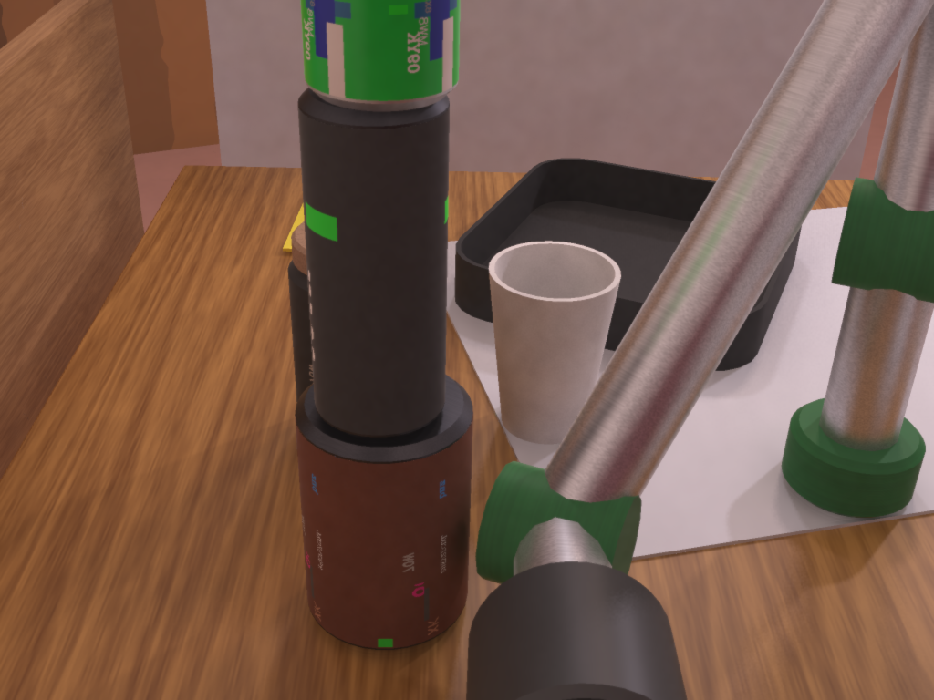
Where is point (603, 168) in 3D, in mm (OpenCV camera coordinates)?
(108, -144, 886)

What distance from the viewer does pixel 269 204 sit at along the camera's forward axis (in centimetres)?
90.0

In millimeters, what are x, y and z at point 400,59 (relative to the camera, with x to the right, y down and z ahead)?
(-21, -93, 358)

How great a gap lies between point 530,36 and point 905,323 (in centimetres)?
66.3

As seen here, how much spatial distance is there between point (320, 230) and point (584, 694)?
181 mm

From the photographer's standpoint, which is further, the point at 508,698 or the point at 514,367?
the point at 514,367

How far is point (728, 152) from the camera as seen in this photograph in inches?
45.82

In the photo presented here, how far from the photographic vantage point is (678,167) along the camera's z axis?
1.172m

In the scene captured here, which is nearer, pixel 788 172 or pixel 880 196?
pixel 788 172

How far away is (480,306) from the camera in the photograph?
738 mm

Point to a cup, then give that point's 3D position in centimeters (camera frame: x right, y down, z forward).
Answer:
[549, 333], at (4.3, -0.9, 57.7)

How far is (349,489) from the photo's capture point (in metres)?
0.444

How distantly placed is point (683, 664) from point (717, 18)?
2.542 ft

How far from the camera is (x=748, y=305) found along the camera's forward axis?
46.3 centimetres

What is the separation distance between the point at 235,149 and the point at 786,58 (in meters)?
0.567

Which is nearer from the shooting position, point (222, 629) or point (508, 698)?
point (508, 698)

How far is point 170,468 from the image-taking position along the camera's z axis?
60.0cm

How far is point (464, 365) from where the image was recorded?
0.697 m
